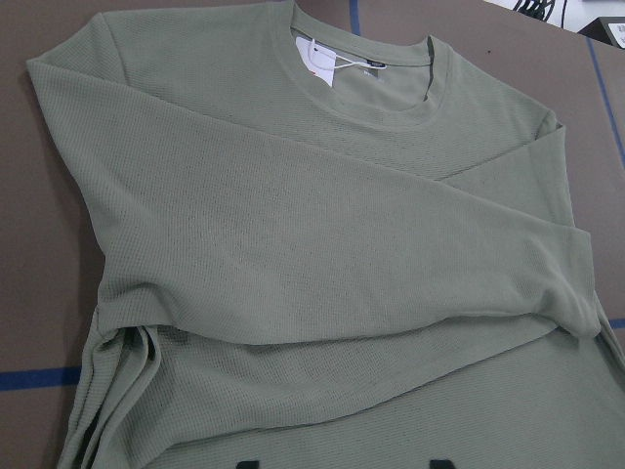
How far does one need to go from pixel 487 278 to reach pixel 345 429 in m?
0.195

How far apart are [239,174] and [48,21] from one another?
0.550 feet

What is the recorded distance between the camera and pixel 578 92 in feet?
1.950

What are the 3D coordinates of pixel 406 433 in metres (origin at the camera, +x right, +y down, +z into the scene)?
(0.070, 0.147, 0.341)

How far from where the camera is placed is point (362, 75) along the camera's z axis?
43.1 cm

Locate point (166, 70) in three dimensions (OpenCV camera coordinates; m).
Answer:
(-0.111, -0.126, 0.343)

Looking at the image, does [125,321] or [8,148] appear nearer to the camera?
[125,321]

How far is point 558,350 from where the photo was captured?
43.8 cm

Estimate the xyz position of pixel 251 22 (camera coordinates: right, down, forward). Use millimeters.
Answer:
(-53, -184, 391)

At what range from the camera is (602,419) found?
0.436m

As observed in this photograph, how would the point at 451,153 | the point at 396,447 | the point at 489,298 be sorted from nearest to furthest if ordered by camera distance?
the point at 396,447, the point at 489,298, the point at 451,153

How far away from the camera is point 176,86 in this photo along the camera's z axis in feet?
1.123

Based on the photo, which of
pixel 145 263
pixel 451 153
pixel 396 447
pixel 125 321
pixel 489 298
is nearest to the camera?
pixel 125 321

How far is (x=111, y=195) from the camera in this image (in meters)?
0.291

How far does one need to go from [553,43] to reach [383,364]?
20.20 inches

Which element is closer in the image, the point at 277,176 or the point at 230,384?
the point at 230,384

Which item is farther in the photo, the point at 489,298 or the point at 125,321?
the point at 489,298

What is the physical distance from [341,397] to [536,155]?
35.7 centimetres

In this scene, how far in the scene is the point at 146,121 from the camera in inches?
12.71

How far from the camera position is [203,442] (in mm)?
280

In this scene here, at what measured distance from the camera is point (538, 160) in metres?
0.505

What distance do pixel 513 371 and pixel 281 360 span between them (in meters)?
0.222

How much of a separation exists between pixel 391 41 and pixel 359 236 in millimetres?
223
